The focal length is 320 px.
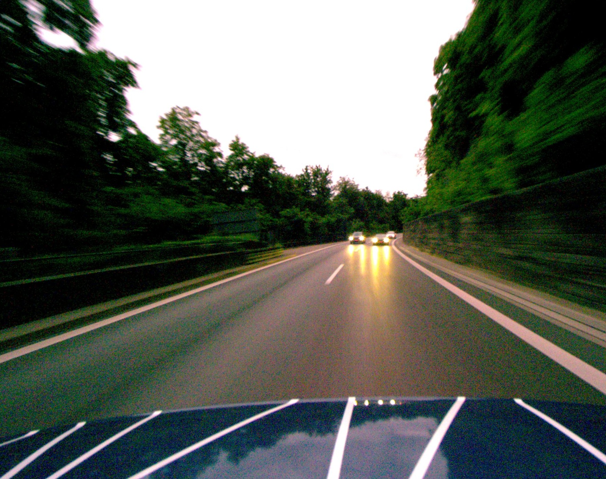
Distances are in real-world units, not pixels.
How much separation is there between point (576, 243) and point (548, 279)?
126cm

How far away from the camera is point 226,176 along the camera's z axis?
58349 mm

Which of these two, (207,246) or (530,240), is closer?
(530,240)

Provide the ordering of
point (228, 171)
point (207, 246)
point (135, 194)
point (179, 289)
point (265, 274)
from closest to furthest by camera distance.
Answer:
point (179, 289) → point (265, 274) → point (207, 246) → point (135, 194) → point (228, 171)

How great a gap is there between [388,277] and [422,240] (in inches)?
510

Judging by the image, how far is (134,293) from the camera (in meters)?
8.88

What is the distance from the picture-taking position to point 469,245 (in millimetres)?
11673

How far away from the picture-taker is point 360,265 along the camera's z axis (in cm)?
1611

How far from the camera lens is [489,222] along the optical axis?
9674 millimetres

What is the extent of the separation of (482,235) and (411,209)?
31.7 meters

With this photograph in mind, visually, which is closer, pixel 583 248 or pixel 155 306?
pixel 583 248

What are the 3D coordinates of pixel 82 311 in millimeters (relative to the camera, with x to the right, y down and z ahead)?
(-4418, 1475, 7426)

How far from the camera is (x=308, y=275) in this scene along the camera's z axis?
506 inches

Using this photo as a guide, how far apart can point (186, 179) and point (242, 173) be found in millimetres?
16854

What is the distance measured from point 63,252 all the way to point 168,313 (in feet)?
33.0

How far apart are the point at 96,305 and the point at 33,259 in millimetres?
6594

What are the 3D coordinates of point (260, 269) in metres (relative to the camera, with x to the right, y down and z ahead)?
(-1.90, 1.40, 15.81)

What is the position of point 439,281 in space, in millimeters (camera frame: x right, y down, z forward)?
(4455, 1374, 9975)

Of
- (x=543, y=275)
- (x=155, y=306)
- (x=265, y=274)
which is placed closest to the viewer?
(x=543, y=275)

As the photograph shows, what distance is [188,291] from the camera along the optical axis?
9.91m

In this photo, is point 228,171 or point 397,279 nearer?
point 397,279

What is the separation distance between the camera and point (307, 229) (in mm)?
56923

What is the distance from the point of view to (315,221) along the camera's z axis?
2620 inches
